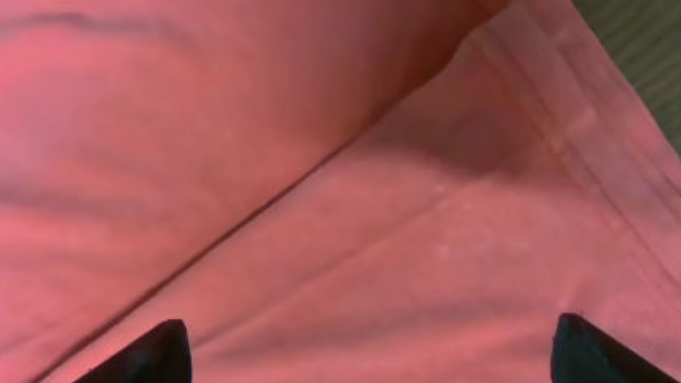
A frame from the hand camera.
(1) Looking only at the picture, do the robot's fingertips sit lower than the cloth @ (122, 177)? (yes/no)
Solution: Yes.
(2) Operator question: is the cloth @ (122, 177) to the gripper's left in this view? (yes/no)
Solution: Yes.
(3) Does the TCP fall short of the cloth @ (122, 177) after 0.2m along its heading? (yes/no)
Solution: No.
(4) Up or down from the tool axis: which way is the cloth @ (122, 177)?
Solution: Down.
